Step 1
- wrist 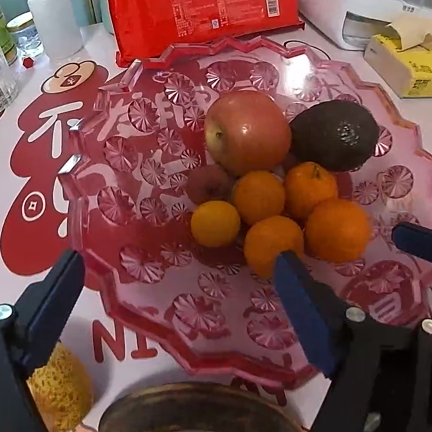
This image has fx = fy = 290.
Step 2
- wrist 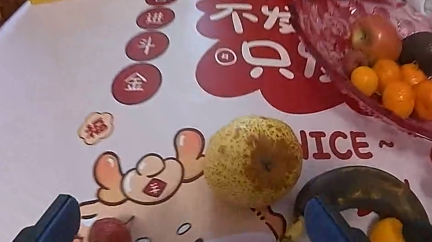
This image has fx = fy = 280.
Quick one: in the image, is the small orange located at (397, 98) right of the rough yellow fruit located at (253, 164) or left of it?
right
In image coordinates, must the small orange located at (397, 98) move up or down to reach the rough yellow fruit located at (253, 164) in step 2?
down
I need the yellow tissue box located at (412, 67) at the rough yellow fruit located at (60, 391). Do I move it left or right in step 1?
left
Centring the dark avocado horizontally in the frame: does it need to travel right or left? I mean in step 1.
left
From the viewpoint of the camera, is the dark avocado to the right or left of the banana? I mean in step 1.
right
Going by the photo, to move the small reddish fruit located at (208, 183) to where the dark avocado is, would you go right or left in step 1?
right
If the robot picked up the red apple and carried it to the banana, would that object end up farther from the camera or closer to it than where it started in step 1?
closer
